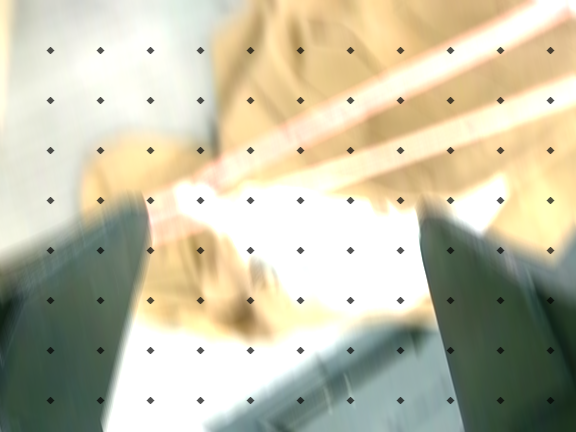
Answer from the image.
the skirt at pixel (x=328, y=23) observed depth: 42.6cm.
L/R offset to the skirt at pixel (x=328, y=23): Right 3.8cm.
